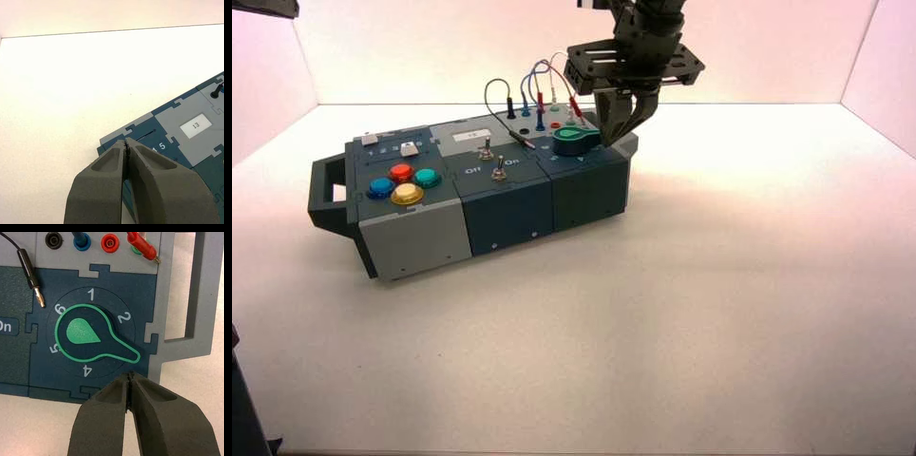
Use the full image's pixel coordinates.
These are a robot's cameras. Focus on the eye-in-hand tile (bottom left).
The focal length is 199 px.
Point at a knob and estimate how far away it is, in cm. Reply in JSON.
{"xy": [93, 337], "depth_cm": 14.1}
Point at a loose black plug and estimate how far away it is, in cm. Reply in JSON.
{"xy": [34, 288], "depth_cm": 15.7}
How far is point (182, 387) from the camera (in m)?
0.24
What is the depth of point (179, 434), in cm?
7.0
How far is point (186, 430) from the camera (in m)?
0.07
